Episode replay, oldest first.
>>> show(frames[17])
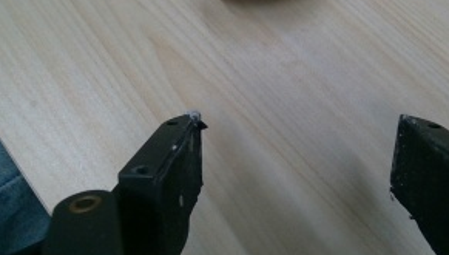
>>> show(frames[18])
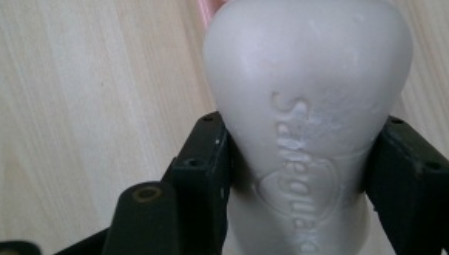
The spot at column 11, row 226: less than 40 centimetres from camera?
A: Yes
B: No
A
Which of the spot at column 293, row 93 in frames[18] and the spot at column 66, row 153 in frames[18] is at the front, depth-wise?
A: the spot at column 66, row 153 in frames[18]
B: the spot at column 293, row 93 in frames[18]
B
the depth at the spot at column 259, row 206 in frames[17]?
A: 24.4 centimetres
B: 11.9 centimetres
B
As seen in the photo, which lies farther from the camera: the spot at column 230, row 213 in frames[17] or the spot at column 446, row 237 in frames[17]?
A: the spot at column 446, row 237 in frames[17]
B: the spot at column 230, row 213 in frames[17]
B
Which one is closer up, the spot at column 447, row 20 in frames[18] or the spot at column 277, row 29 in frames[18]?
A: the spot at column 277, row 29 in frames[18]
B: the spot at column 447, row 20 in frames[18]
A
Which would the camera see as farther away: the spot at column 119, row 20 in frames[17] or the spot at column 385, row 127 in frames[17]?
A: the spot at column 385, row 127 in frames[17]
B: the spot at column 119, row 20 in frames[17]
B
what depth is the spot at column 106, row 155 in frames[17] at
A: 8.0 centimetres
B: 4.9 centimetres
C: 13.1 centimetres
C
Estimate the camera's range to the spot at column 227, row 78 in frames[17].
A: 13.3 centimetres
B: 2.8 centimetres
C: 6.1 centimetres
A
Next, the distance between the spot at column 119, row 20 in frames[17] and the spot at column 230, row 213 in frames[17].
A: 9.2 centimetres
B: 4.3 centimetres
A
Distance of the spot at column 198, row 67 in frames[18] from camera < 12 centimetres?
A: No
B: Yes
A
